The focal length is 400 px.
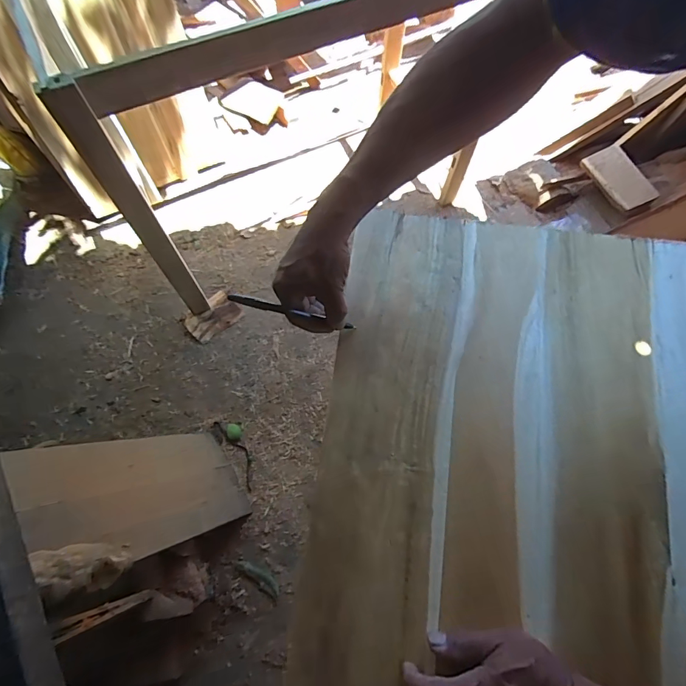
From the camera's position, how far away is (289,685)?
332 millimetres

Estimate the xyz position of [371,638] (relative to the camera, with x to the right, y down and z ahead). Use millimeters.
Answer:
(25, 255, 344)

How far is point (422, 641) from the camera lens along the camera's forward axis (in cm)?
34.3

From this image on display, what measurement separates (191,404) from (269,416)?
0.789 ft

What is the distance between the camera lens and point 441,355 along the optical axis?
18.02 inches

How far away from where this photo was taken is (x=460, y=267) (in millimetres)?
503

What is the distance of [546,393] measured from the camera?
43.5 centimetres

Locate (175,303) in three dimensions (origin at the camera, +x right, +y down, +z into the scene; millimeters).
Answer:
(-558, -133, 1326)

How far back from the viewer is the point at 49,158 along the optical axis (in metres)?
1.256

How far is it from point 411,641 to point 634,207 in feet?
4.890

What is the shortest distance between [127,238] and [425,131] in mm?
1385

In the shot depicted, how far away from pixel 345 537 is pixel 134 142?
1464 mm

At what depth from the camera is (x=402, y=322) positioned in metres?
0.472

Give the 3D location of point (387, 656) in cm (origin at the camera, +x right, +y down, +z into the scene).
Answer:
(3.8, 26.7, 33.9)

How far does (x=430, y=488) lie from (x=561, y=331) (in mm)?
242

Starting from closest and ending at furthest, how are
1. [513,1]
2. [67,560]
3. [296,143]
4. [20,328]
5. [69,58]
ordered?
[513,1] → [67,560] → [69,58] → [20,328] → [296,143]

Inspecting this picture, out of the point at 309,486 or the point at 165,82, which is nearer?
the point at 165,82

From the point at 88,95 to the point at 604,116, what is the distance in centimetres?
159.2

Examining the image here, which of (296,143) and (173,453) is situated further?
(296,143)

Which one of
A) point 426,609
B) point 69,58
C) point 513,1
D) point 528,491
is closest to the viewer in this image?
point 513,1

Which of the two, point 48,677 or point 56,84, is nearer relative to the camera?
point 48,677

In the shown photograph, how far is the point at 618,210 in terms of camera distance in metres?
1.325

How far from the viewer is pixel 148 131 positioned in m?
1.363
